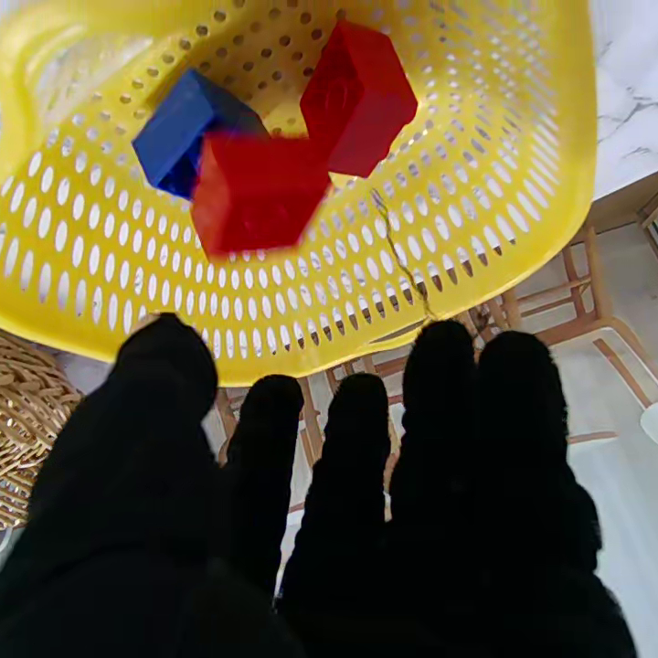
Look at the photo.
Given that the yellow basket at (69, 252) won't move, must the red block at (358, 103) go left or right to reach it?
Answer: left
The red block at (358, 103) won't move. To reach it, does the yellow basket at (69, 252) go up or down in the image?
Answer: up
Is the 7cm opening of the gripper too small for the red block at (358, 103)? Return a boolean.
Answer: false
